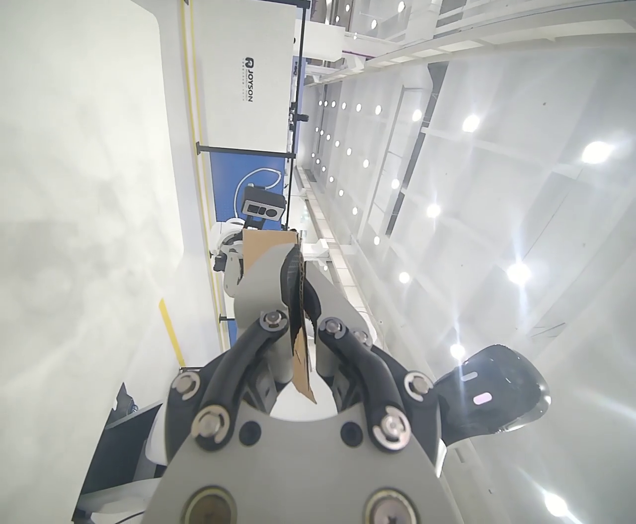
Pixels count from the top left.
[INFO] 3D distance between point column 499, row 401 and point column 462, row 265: 4.9 metres
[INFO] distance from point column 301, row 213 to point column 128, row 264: 8.4 metres
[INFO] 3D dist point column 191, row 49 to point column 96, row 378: 3.2 metres
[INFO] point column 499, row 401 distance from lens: 0.5 metres
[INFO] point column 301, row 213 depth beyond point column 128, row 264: 8.1 metres
